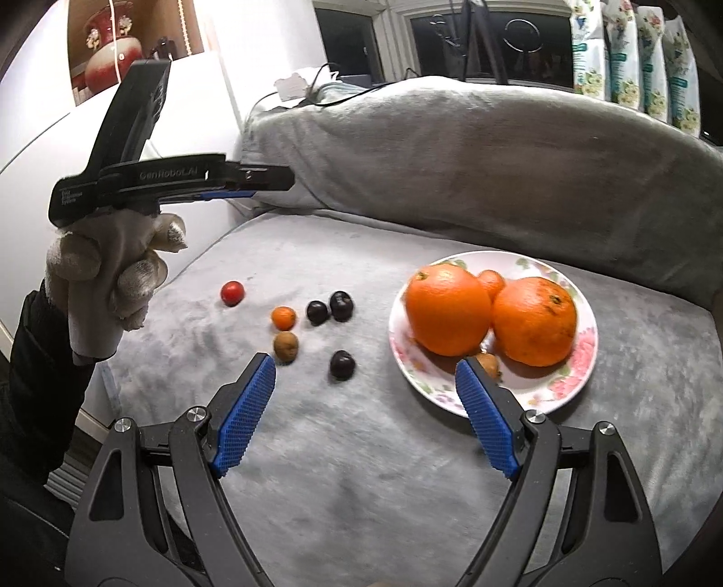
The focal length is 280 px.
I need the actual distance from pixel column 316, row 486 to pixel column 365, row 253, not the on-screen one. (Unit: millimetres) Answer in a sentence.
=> The straight-line distance between pixel column 316, row 486 and pixel column 365, row 253 is 281 mm.
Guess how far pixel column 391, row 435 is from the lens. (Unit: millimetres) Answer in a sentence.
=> The distance between the camera and pixel column 391, row 435 comes out to 178 mm.
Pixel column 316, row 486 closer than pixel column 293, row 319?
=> Yep.
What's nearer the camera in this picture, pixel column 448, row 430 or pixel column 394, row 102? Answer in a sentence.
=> Comparing how far pixel column 448, row 430 and pixel column 394, row 102 are from the camera, the nearer is pixel column 448, row 430.
